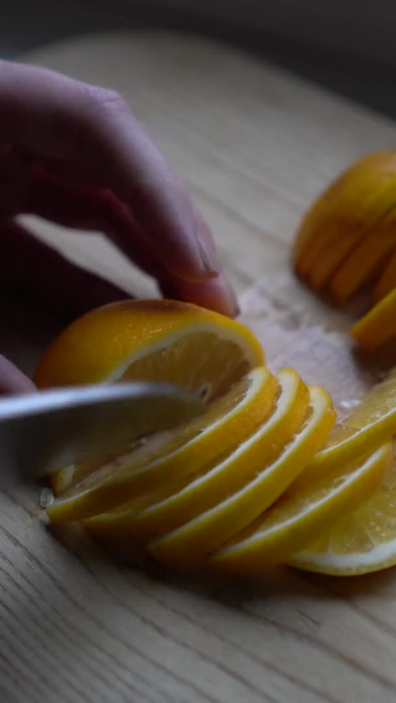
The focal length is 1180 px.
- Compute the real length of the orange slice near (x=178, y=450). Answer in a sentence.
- It's about 2.7 inches long.
